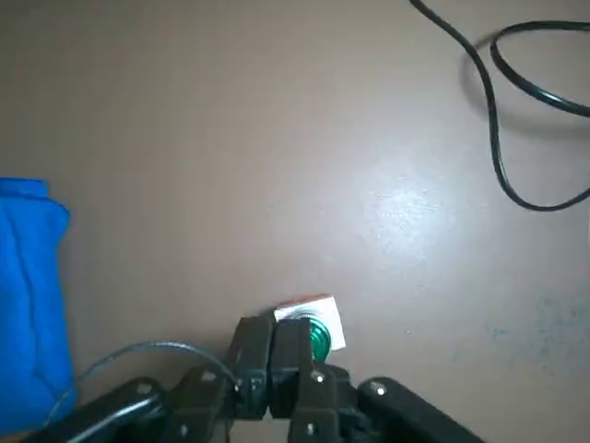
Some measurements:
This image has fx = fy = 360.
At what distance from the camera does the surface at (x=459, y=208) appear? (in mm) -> Approximately 252 millimetres.
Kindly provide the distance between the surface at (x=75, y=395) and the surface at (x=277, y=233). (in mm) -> 192 millimetres or so.
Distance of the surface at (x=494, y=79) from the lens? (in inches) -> Estimated at 10.1 inches.
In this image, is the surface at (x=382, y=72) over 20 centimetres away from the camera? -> yes
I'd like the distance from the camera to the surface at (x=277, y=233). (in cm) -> Looks like 26.0 centimetres.
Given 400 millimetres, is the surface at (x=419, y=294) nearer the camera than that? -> yes
